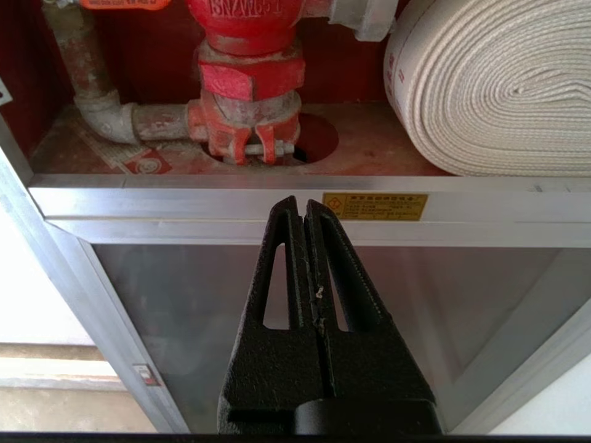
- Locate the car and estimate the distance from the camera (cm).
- The camera can't see the car from here.
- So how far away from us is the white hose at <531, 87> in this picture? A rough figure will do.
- 33 cm
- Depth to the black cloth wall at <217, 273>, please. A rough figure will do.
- I can't see the black cloth wall here.
